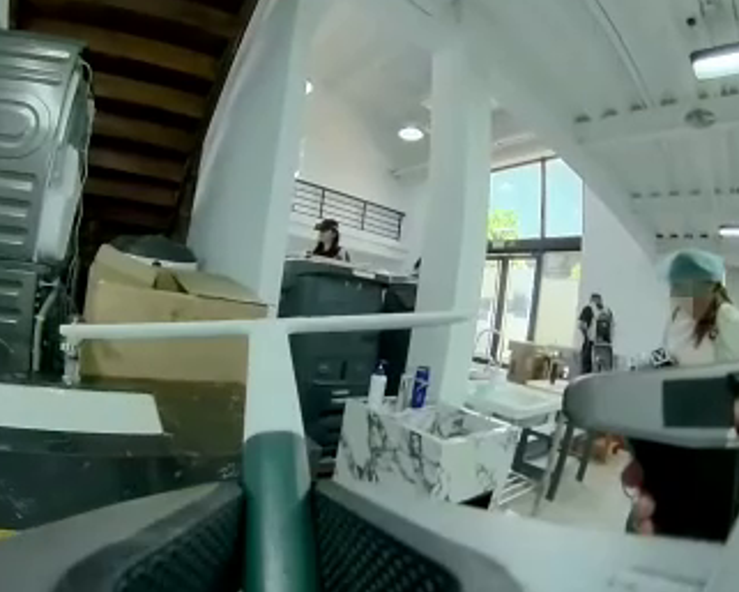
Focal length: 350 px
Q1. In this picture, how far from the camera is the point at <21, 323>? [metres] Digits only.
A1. 0.739

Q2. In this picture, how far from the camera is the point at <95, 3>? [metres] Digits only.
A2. 1.052

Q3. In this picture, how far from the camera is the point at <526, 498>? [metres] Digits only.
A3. 2.050

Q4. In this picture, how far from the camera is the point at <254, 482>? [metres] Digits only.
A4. 0.094

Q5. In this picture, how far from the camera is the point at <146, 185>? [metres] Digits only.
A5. 2.156

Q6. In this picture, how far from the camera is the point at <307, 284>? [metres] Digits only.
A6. 1.498

